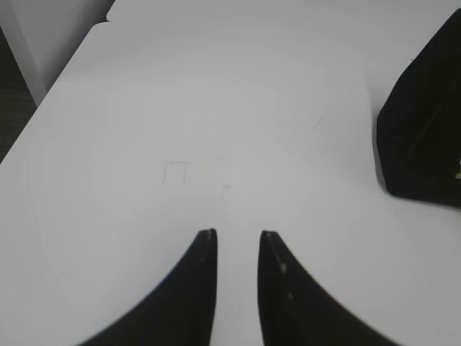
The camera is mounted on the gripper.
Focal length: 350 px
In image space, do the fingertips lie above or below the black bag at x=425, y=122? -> below
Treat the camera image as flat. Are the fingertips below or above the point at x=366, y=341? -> above
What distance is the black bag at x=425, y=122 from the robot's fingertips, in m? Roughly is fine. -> 0.27
